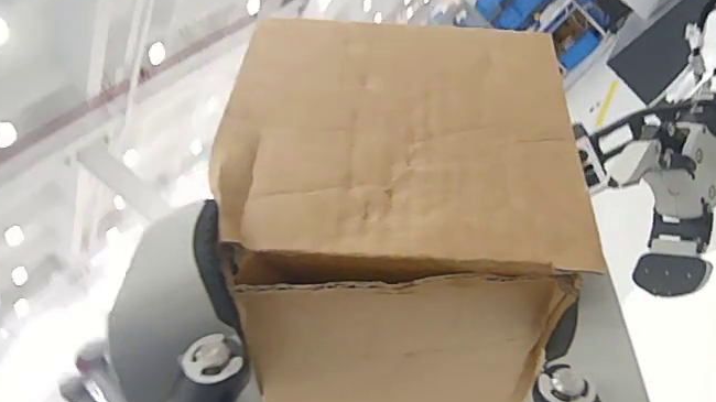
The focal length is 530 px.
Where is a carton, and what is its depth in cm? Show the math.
Position in the image: (399, 216)
Edges: (219, 219), (594, 219)
Size in pixels = 594 - 219 = 375 px
Real size ≈ 7.3 cm
Distance = focal length * real size / size in pixels = 530 * 7.3 / 375 = 10.3 cm
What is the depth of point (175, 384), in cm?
8.4
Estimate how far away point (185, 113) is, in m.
8.49
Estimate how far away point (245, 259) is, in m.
0.10
